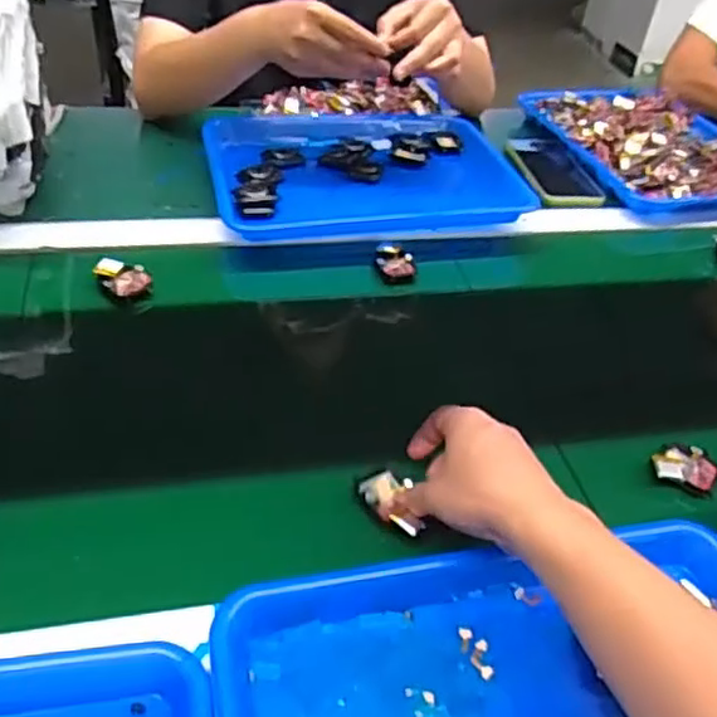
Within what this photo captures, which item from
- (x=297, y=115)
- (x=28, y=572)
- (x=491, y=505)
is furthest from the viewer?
(x=297, y=115)

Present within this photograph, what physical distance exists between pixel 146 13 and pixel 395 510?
0.715 m

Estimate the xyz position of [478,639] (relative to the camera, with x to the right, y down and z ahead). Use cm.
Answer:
(7.1, 16.6, 44.4)

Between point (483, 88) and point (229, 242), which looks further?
point (483, 88)

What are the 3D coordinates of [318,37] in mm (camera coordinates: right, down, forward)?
(-37, -304, 711)

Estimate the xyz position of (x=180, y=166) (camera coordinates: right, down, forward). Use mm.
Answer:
(-204, -220, 862)

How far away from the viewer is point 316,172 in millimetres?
808

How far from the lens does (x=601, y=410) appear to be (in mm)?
1366

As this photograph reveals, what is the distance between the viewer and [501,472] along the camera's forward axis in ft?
1.401

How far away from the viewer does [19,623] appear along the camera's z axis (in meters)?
0.495

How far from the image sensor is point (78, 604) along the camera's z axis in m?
0.516

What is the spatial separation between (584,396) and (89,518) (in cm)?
103.8

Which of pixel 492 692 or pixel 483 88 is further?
pixel 483 88

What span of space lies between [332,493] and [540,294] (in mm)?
895

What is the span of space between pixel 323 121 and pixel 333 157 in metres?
0.088

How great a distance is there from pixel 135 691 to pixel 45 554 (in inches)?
5.90

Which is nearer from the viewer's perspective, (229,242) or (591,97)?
(229,242)

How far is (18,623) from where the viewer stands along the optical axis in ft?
1.624

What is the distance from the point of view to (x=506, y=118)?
104.7 cm

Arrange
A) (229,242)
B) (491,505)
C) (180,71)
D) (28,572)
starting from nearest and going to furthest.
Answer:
(491,505), (28,572), (229,242), (180,71)

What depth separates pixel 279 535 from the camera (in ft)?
1.835

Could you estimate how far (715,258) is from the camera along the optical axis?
80.8 cm

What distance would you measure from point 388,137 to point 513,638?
0.622m
